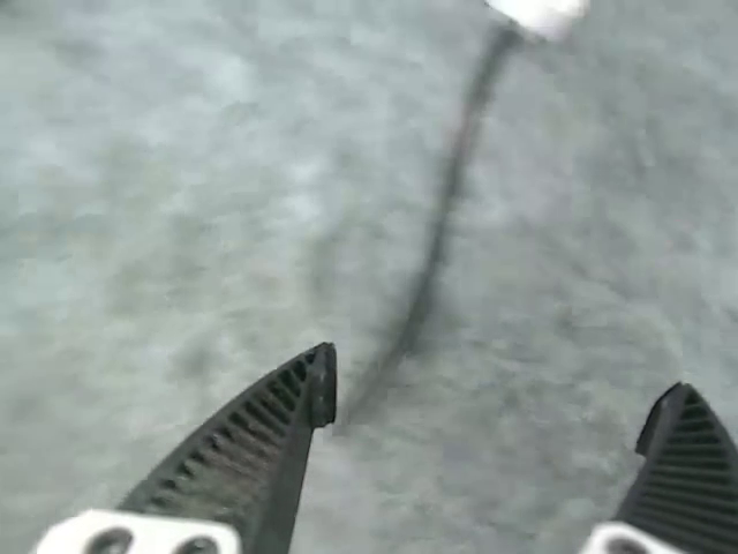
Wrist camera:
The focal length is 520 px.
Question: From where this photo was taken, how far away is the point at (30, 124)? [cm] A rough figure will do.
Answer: It's about 15 cm away.

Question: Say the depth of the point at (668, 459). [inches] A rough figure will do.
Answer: 4 in from the camera.

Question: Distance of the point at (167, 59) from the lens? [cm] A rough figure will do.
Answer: It's 16 cm away.

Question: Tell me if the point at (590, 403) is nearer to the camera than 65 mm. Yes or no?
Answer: no

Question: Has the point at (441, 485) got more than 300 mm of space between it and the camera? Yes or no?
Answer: no

